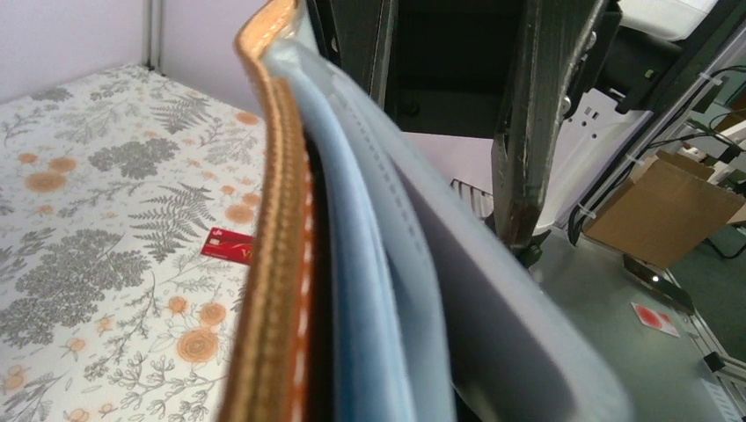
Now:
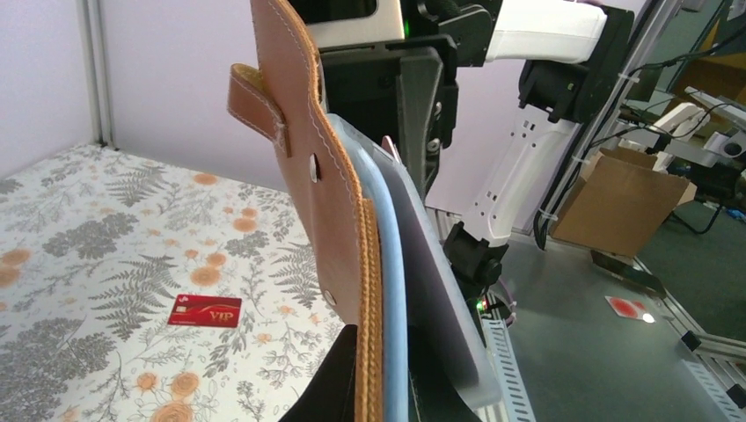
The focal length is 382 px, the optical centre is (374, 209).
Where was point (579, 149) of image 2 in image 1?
[636, 147]
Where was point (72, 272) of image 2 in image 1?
[114, 189]
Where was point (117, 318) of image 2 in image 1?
[153, 240]
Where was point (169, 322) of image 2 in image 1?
[202, 252]
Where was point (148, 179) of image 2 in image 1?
[191, 110]
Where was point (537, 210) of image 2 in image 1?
[576, 204]
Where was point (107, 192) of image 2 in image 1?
[152, 116]
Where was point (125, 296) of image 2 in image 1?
[162, 220]
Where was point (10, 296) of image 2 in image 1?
[57, 201]
